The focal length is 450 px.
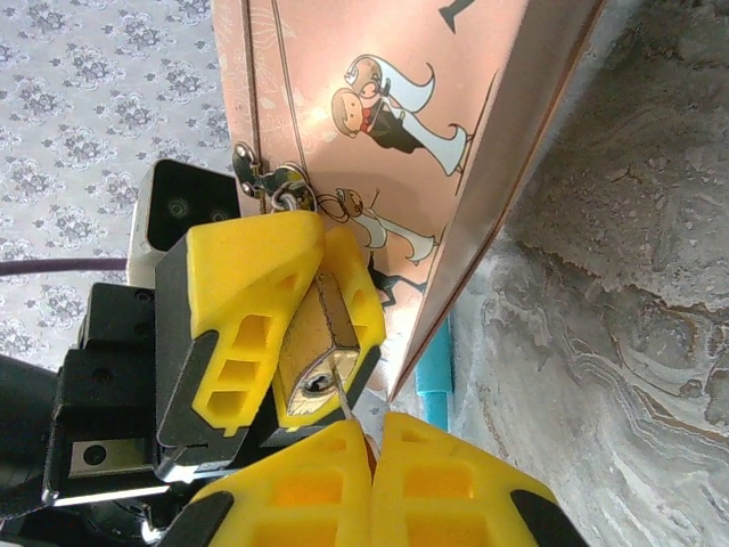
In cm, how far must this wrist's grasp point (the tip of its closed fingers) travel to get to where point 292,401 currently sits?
2.7

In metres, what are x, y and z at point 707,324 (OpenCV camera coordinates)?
(0.119, 0.018, 0.154)

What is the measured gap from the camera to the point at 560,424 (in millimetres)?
233

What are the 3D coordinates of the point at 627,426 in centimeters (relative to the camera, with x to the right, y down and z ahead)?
(11.0, 6.4, 18.6)

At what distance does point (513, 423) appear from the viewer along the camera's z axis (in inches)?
11.17

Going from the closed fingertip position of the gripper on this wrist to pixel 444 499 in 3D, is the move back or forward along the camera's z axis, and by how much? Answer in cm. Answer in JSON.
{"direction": "back", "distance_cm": 3.2}

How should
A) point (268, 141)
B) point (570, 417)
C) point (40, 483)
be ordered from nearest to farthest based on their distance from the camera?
point (268, 141) → point (40, 483) → point (570, 417)

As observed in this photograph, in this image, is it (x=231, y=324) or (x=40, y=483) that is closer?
(x=231, y=324)

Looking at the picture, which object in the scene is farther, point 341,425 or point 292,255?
point 292,255

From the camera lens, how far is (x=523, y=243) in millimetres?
296

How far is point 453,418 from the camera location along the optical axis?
387mm

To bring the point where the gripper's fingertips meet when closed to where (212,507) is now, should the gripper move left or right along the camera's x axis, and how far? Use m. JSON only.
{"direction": "left", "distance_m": 0.022}

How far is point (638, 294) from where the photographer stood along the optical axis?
7.38 inches

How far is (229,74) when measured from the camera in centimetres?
12.7

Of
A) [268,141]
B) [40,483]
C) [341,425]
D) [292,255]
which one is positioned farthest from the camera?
[40,483]

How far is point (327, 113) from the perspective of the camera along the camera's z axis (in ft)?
0.398

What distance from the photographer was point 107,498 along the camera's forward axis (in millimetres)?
134

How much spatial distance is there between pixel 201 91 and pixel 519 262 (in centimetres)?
56.6

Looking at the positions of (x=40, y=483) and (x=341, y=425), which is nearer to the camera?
(x=341, y=425)

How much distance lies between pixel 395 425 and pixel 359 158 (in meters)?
0.073

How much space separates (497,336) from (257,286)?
0.248 m

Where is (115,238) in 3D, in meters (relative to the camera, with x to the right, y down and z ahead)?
(-0.367, -0.052, 0.648)

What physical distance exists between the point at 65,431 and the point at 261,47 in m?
0.125

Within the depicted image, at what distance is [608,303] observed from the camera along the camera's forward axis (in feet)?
0.674

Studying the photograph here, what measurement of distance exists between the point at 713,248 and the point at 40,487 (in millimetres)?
269

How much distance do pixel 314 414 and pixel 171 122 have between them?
64.3 cm

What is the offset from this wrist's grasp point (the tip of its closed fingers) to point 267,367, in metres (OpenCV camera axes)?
(-0.028, -0.010, 0.027)
